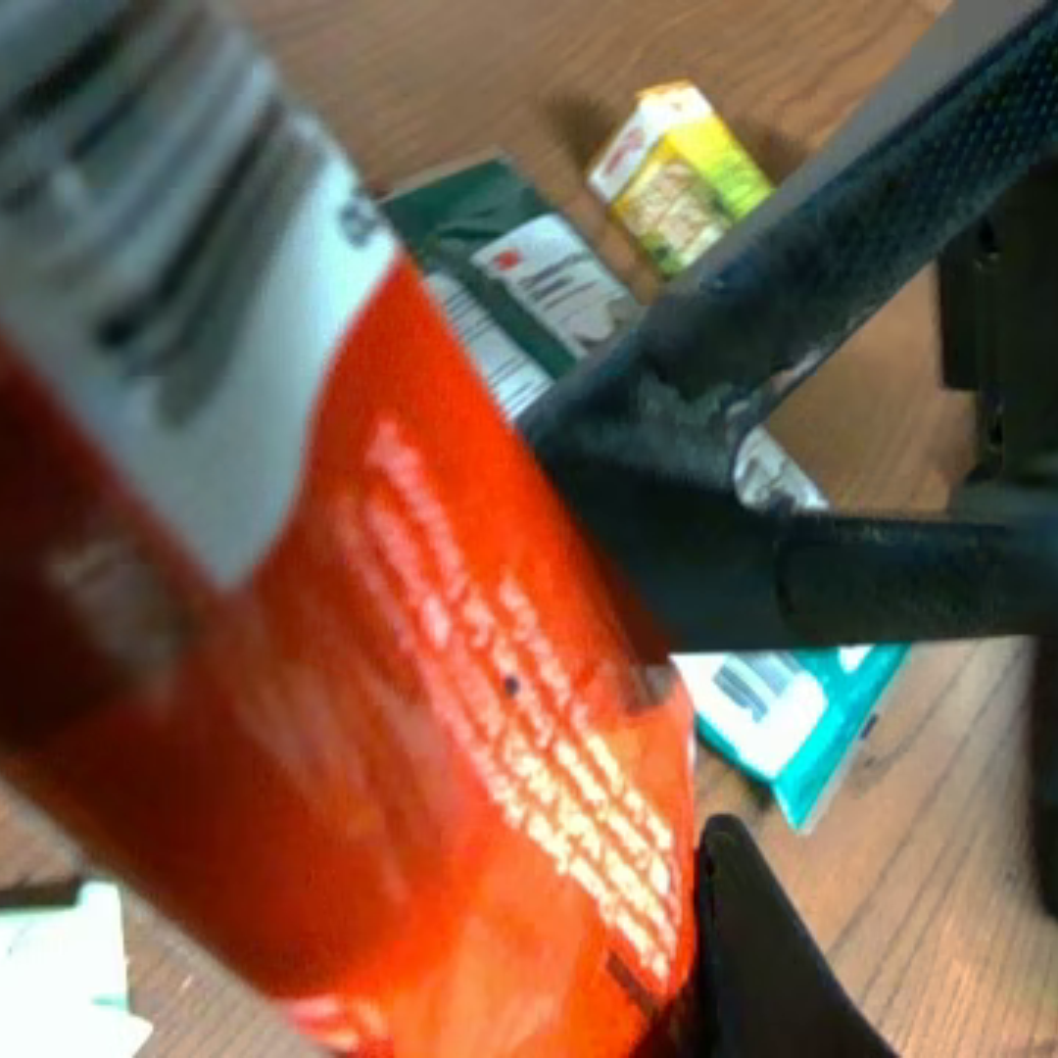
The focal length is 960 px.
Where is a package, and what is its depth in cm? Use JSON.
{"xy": [677, 177], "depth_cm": 43.8}
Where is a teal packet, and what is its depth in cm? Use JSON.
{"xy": [542, 307], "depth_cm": 41.3}
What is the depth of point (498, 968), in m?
0.063
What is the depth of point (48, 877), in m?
0.261
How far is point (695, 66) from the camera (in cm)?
56.6
